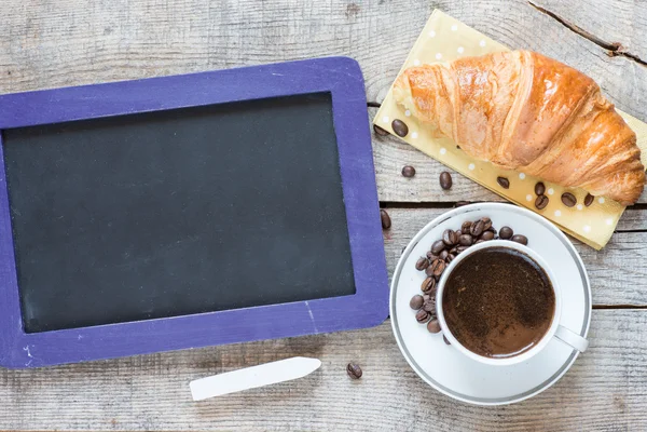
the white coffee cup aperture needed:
7.0cm
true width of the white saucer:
12.3cm
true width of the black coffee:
6.5cm
